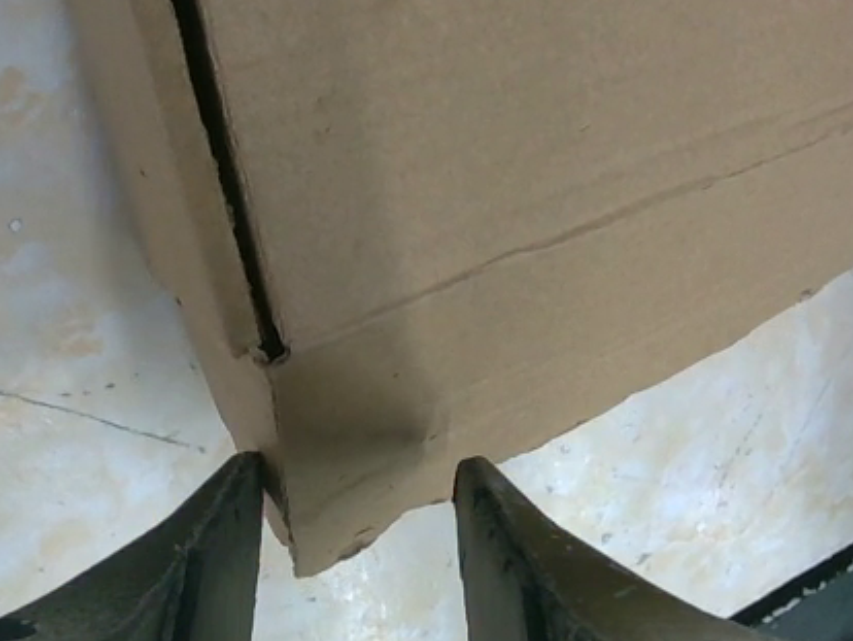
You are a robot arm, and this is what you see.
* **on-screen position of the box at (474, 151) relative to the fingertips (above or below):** above
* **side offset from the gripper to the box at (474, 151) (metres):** right by 0.016
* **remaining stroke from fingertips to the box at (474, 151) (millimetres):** 26
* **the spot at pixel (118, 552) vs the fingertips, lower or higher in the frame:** lower
